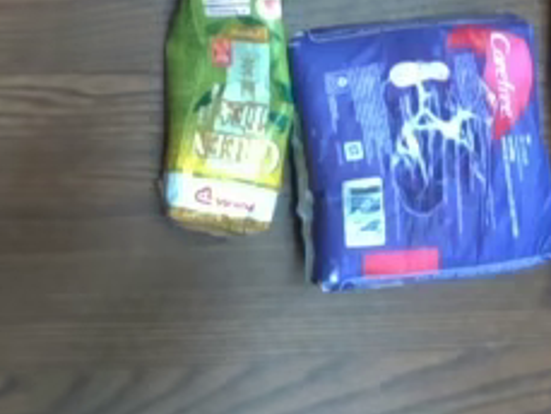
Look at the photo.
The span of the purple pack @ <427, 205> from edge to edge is 12.0 cm.
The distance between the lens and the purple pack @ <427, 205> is 37.6 cm.
